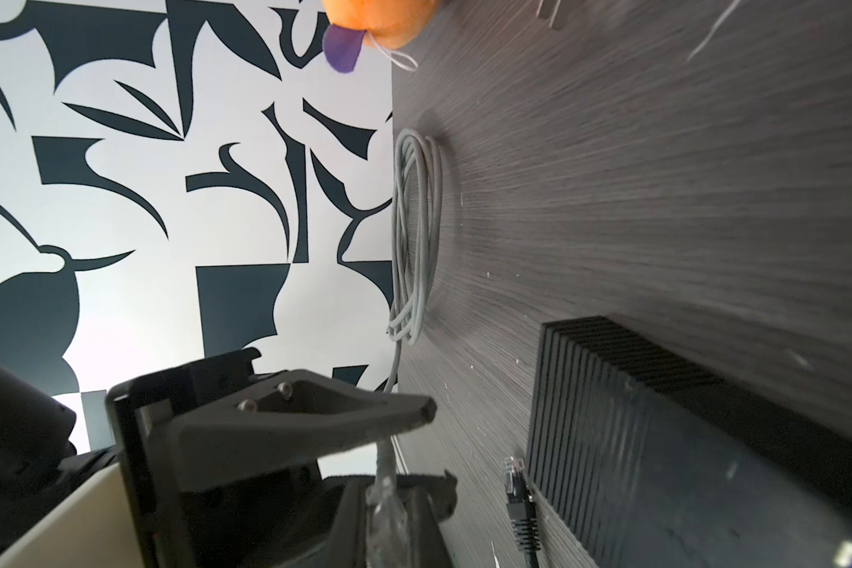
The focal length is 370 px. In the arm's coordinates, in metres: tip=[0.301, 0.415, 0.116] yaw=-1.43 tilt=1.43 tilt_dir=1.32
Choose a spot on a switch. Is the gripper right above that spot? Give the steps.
Switch: pixel (692, 476)
Spot straight below the gripper: (391, 505)
Gap right in the picture ≈ 0.018 m
Gap up in the picture ≈ 0.010 m
Picture right, in the arm's axes = (cos(yaw), sin(yaw)) = (cos(-1.43), sin(-1.43)) = (0.140, -0.990)
Picture up, in the arm's axes = (-sin(yaw), cos(yaw)) = (0.990, 0.140)
Move = gap right * picture right + gap up * picture up = 0.018 * (0.140, -0.990) + 0.010 * (0.990, 0.140) = (0.012, -0.016) m
Goal = tip + move = (0.301, 0.415) + (0.012, -0.016) = (0.313, 0.399) m
Distance to move = sqrt(0.012^2 + (-0.016)^2) = 0.02000 m
Lined up (within 0.02 m)? 0.02000 >= 0.02, so no
